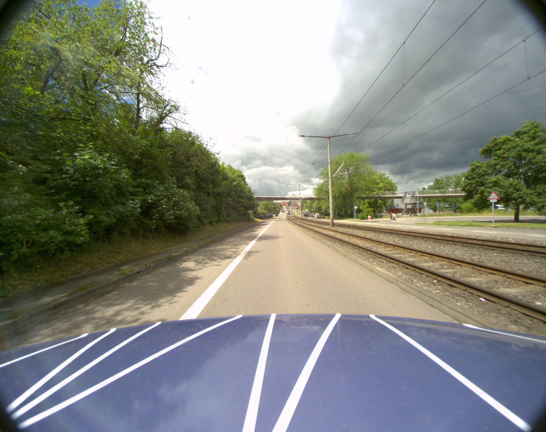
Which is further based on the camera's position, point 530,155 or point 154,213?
point 530,155

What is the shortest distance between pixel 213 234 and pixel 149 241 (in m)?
7.49

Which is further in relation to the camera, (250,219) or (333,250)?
(250,219)

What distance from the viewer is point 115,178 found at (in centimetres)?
733

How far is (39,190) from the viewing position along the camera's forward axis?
17.7 ft

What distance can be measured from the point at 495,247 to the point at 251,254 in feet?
32.6

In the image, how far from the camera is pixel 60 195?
551cm

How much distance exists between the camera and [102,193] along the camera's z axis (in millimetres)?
5836

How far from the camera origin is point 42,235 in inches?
183

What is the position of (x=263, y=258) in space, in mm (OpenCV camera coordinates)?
(-409, 1605, 7730)

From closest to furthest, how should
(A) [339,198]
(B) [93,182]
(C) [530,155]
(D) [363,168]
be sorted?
(B) [93,182]
(C) [530,155]
(D) [363,168]
(A) [339,198]

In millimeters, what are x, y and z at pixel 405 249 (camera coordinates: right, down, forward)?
(5290, 1278, 7741)

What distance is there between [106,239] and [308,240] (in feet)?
32.7

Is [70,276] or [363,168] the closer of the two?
[70,276]

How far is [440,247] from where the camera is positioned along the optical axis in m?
7.97

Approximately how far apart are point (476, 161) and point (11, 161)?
38893 mm

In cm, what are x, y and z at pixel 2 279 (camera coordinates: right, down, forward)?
(-592, 133, 419)

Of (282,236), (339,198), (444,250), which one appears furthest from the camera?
(339,198)

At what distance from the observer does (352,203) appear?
165 feet

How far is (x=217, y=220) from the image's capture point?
781 inches

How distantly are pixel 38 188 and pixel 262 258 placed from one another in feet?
25.8

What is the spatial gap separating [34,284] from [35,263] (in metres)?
0.74

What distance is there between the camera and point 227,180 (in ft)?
85.2
